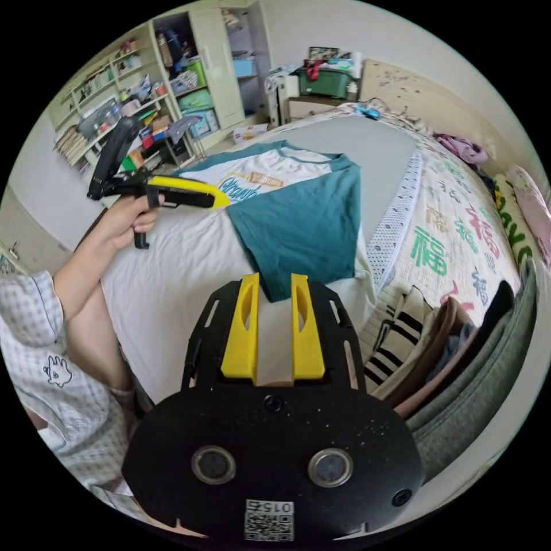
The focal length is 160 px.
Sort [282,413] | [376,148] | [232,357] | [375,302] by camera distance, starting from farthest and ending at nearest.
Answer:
[376,148] > [375,302] > [232,357] > [282,413]

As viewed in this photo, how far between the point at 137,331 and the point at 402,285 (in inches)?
17.73

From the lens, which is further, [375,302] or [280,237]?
[280,237]

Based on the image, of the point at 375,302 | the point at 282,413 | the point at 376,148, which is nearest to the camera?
the point at 282,413

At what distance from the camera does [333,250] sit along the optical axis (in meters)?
0.225

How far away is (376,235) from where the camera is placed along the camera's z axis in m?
0.248

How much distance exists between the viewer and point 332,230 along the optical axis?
24.2cm

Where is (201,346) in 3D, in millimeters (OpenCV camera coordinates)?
(-36, 33, 69)

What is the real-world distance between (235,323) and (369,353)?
0.653 ft

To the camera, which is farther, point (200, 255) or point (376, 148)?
point (376, 148)

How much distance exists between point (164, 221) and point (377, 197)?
0.481 m

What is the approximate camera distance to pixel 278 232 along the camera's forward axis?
254 millimetres

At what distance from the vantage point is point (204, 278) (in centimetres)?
23.5

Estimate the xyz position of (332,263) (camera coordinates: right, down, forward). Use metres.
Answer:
(0.080, -0.020, 0.216)

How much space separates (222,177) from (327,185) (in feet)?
0.837

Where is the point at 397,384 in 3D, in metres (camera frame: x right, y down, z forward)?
(0.153, 0.134, 0.141)

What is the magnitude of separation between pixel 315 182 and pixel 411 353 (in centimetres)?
35.3

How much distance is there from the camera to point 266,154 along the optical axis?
14.88 inches

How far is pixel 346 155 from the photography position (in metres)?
0.368

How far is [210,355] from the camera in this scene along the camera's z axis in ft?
0.208

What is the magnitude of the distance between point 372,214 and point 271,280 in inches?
9.27

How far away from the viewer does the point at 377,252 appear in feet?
0.769
